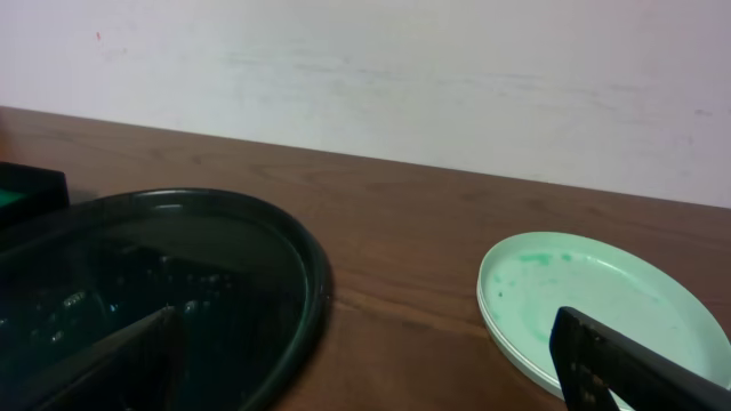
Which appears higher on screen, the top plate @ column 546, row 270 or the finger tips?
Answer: the top plate @ column 546, row 270
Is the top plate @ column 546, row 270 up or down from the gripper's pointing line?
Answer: down
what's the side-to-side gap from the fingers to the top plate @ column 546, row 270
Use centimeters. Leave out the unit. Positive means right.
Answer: 18.0
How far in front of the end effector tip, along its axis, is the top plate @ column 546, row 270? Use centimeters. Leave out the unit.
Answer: 23.3
